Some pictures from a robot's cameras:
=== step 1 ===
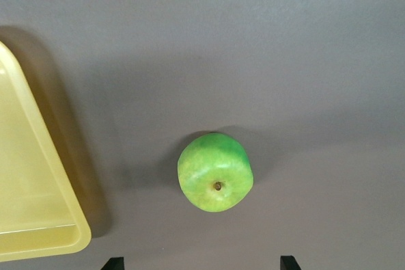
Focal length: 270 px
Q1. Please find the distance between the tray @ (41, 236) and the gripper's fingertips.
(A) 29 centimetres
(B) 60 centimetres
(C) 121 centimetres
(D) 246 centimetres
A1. (A)

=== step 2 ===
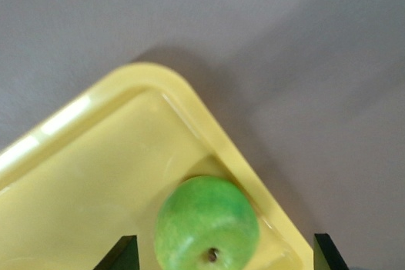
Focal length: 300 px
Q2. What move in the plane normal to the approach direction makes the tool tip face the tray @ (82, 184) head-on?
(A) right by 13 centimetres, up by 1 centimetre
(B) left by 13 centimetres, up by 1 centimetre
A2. (B)

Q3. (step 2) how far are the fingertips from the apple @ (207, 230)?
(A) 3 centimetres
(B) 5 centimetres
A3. (B)

